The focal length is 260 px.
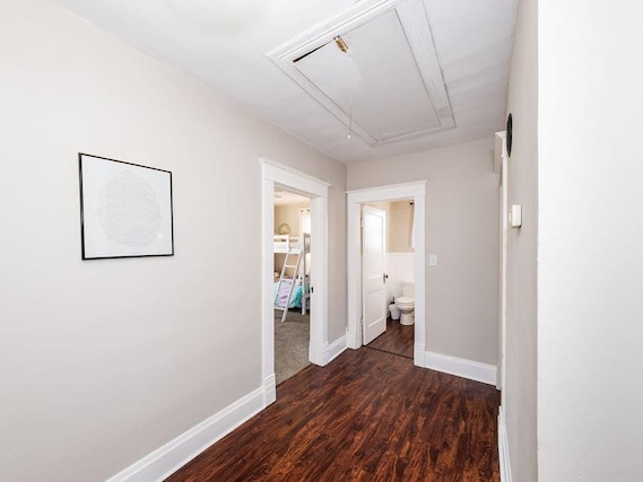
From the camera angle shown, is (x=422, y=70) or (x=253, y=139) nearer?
(x=422, y=70)

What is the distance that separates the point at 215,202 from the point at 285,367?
79.7 inches

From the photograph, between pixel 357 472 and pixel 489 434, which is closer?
pixel 357 472

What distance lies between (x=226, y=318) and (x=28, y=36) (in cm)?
178

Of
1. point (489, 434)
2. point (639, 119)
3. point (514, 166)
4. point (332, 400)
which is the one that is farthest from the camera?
point (332, 400)

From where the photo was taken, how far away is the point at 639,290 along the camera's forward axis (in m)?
0.66

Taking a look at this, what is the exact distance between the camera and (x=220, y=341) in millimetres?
1941

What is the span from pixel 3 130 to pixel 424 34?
195 centimetres

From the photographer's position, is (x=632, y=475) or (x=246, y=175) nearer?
(x=632, y=475)

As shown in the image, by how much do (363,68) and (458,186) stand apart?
175cm

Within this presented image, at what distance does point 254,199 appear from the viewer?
2200mm

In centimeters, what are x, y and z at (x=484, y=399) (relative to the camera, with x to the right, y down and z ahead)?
(146, 142, 235)

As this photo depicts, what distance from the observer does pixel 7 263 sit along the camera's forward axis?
3.62 ft

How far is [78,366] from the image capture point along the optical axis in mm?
1291

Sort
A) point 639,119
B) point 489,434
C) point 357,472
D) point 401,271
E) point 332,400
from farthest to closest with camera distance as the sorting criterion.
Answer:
1. point 401,271
2. point 332,400
3. point 489,434
4. point 357,472
5. point 639,119

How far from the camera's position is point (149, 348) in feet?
5.07

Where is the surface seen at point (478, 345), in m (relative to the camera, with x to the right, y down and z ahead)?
(1.63, 1.09, 2.70)

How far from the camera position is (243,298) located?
2113 mm

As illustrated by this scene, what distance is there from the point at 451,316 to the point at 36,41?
11.8 ft

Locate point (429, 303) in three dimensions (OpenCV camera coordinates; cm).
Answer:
(124, 71, 298)

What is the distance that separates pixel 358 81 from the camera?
69.5 inches

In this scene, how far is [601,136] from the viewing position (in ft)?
2.24

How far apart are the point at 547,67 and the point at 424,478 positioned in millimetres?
2071
